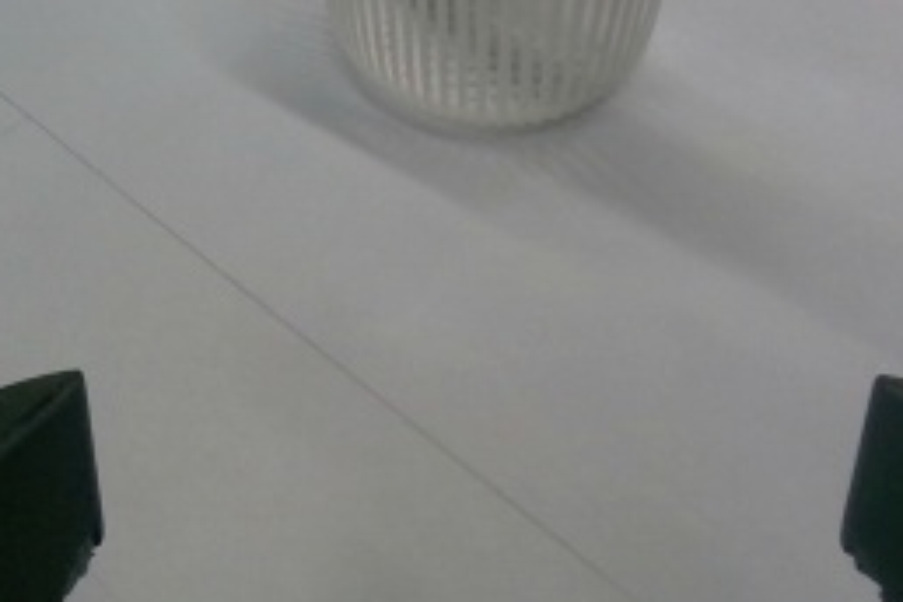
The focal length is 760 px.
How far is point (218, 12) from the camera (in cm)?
32.8
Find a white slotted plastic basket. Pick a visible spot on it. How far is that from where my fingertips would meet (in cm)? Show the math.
Where the fingertips would meet: pixel (457, 404), depth ≈ 11.2 cm
White slotted plastic basket: pixel (495, 29), depth ≈ 23.6 cm
Ahead = object depth − fingertip depth = 23.6 − 11.2 = 12.4 cm
Right of the fingertips ≈ 2.2 cm
Down from the fingertips ≈ -10.9 cm
Straight-line distance = √(ahead² + right² + down²) = √(12.4² + 2.2² + (-10.9)²) = 16.7 cm
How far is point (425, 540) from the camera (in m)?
0.207
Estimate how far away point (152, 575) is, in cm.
20.9
